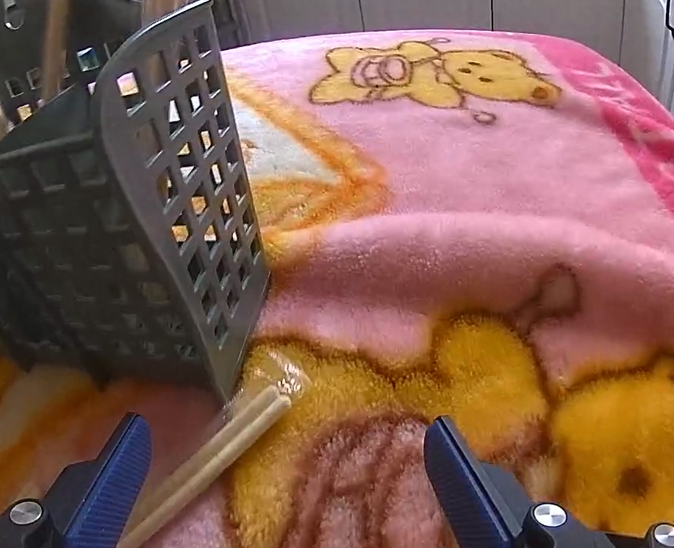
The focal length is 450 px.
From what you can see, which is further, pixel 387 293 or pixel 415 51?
pixel 415 51

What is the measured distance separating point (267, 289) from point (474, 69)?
298mm

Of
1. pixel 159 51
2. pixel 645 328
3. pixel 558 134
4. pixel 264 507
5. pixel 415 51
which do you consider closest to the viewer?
pixel 159 51

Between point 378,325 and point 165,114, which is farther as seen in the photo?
point 378,325

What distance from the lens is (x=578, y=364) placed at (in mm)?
148

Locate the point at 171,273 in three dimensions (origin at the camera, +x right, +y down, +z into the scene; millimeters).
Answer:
(-43, -1, 113)

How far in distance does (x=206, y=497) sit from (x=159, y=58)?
13.1 cm

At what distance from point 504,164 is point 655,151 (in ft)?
0.419

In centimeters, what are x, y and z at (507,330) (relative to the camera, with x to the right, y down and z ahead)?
(6.5, 2.0, 16.3)

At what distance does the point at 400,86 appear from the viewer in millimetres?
341

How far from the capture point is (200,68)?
12.3 centimetres

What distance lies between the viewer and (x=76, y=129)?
0.462 ft

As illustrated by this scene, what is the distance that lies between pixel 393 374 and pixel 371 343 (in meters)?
0.016

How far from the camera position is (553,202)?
0.707 ft

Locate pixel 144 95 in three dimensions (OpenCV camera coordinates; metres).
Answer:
(-0.045, -0.044, 0.095)

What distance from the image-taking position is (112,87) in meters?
0.081

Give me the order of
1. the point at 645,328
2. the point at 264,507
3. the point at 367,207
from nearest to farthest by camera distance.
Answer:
the point at 264,507
the point at 645,328
the point at 367,207

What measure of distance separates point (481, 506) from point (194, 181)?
0.111m

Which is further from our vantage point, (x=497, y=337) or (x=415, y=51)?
(x=415, y=51)

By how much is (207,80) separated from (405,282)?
0.106m

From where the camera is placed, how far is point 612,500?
0.111 metres

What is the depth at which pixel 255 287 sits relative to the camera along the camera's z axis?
0.587 ft

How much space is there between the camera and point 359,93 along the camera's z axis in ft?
1.103
